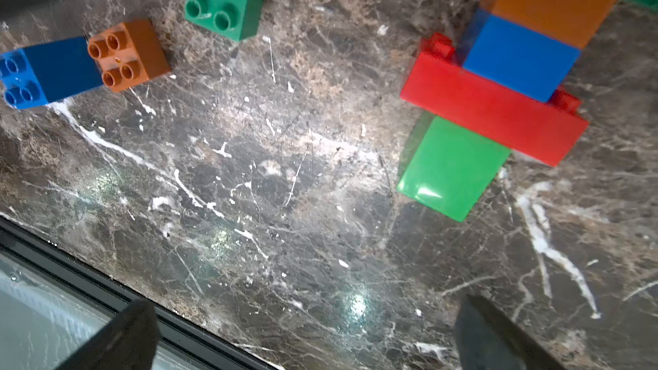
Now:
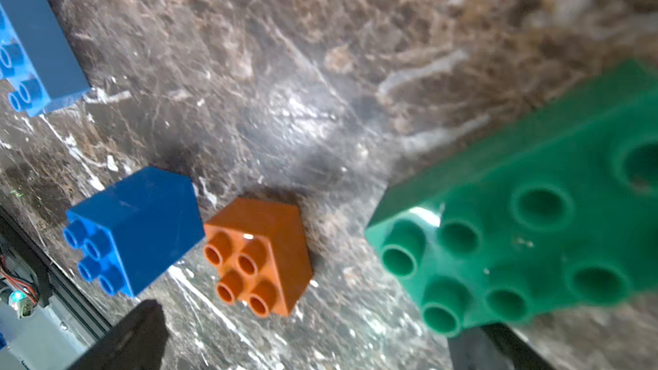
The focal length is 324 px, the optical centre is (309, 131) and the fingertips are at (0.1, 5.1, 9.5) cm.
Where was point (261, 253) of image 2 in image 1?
[122, 36]
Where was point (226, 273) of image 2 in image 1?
[109, 69]
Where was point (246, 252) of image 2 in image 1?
[113, 35]
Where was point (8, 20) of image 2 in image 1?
out of view
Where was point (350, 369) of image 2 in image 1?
[211, 135]
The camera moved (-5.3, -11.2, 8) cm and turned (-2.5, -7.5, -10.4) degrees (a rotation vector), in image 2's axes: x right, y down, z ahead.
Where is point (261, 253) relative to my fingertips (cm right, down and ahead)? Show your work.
In image 1: (122, 36)
Lens distortion: small
Without the rotation = (122, 36) rotated by (2.5, 7.5, 10.4) degrees = (192, -1)
Parallax in y = -1 - 253 = -254 px
Pixels from centre = -1 - 131 = -132 px
Depth = (focal length * move down - pixels from centre * move ahead) / parallax = (324 * (-11.2) - (-132) * 8) / (-254) = (-3628.8 - (-1056)) / (-254) = -2572.8 / (-254) = 10.1 cm
Right of the camera: about -1.5 cm
Down from the camera: about 3.6 cm
Offset = (right, down, depth) - fingertips = (-1.5, 3.6, 10.1) - (0.1, 5.1, 9.5) = (-1.6, -1.5, 0.6) cm
Between the fingers? maybe
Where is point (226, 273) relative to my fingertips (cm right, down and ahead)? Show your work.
In image 1: (109, 69)
Lens distortion: small
Without the rotation = (109, 69) rotated by (2.5, 7.5, 10.4) degrees = (176, 29)
Parallax in y = 29 - 273 = -244 px
Pixels from centre = 29 - 131 = -102 px
Depth = (focal length * move down - pixels from centre * move ahead) / parallax = (324 * (-11.2) - (-102) * 8) / (-244) = (-3628.8 - (-816)) / (-244) = -2812.8 / (-244) = 11.5 cm
Right of the camera: about -3.0 cm
Down from the camera: about 4.7 cm
Offset = (right, down, depth) - fingertips = (-3.0, 4.7, 11.5) - (0.1, 5.1, 9.5) = (-3.1, -0.4, 2.0) cm
Between the fingers? no
